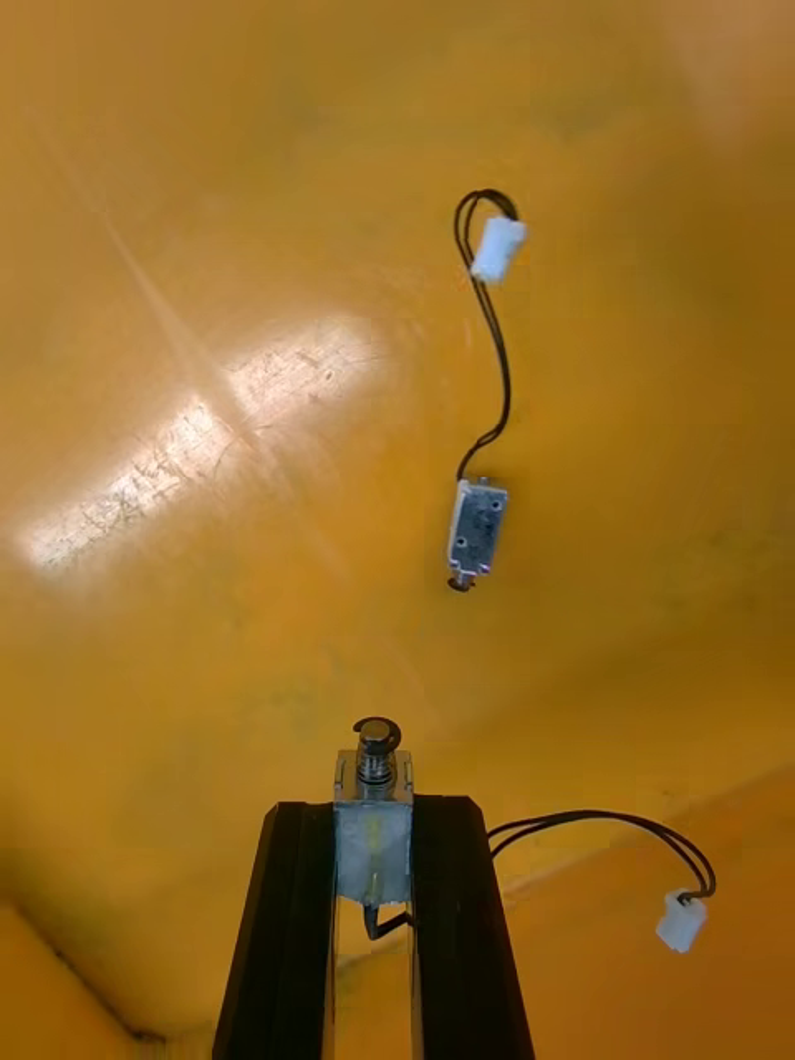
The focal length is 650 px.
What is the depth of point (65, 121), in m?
0.14
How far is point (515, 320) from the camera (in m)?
0.15
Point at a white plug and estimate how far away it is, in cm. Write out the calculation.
Position in the image: (679, 925)
Endpoints: (666, 942), (689, 901)
Apparent span = √((689 - 666)² + (942 - 901)²) = 47 px
Actual span ≈ 1.1 cm
Distance = focal length · actual span / apparent span = 650 · 1.1 / 47 = 15.2 cm
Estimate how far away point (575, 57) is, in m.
0.13
